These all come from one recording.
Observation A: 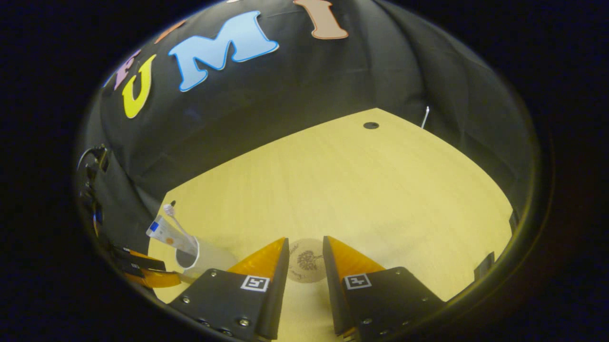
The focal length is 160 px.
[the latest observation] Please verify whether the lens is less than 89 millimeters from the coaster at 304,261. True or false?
False
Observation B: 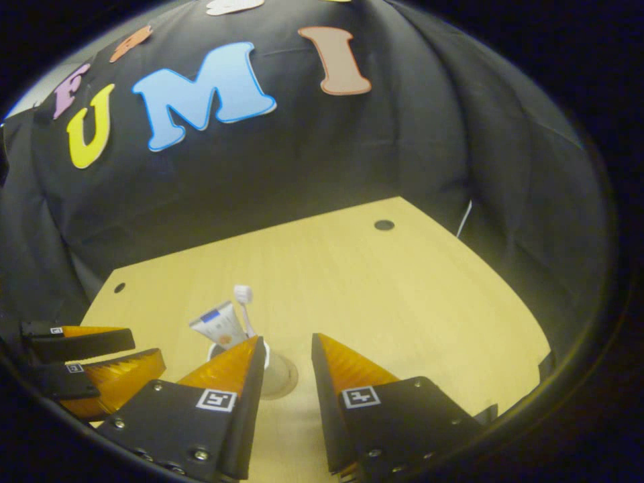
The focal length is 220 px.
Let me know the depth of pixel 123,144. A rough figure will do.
About 350 millimeters from the camera.
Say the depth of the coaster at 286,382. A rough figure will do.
Approximately 225 millimeters.
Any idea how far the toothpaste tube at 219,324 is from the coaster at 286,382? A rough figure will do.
Just about 153 millimeters.
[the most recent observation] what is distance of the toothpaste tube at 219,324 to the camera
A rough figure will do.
Somewhere near 153 millimeters.
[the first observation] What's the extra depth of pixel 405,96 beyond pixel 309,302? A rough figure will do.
It's 282 millimeters deeper.
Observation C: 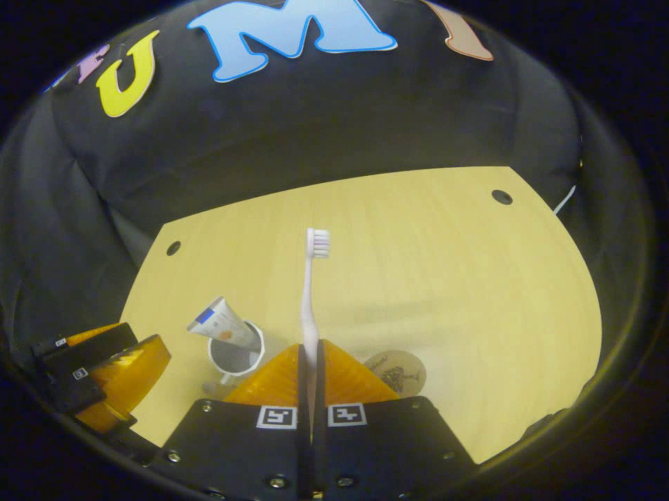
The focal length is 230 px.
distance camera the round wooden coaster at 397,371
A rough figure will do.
The round wooden coaster at 397,371 sits about 252 millimeters away.
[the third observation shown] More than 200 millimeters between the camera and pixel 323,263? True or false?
True
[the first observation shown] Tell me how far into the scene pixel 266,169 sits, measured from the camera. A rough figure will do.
Somewhere near 451 millimeters.
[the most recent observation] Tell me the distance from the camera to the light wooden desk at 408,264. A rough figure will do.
365 millimeters.
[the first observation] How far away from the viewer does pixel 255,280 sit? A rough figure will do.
71 millimeters, roughly.
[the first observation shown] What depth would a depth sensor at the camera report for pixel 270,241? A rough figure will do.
269 millimeters or so.
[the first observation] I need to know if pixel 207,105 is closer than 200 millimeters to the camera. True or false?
False
